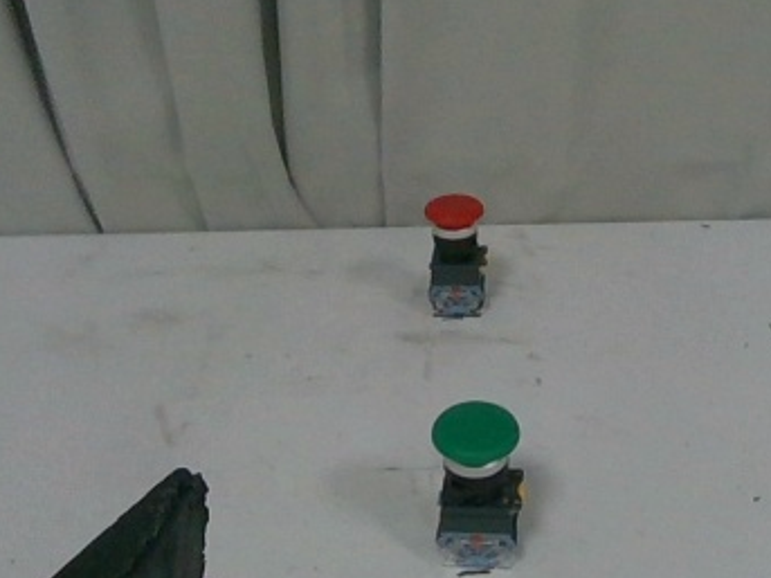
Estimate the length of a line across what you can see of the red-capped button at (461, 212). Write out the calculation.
Real span ≈ 3.6 cm
Endpoints: (425, 212), (482, 212)
Span in pixels = 482 − 425 = 57 px
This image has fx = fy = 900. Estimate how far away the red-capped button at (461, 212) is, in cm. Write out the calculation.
Depth = focal length × real span / span in pixels = 900 × 3.6 / 57 = 56.8 cm
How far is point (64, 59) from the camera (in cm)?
61.0
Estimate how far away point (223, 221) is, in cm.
70.2
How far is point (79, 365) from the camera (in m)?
0.564
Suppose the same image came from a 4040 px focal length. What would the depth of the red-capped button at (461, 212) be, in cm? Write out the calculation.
Depth = focal length × real span / span in pixels = 4040 × 3.6 / 57 = 255.2 cm
